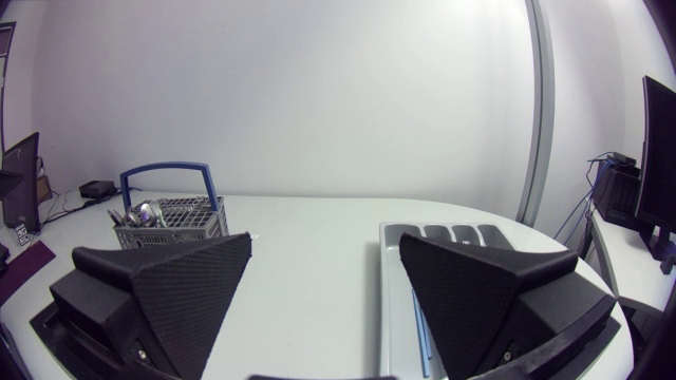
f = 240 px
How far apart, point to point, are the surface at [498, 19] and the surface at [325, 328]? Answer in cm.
approximately 106 centimeters

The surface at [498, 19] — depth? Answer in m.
approximately 0.57 meters

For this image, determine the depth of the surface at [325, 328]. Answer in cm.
approximately 30 centimeters

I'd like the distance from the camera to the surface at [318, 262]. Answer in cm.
approximately 46 centimeters

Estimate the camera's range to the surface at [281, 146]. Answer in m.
approximately 0.77 meters

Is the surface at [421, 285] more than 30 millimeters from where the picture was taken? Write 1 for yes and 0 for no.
1

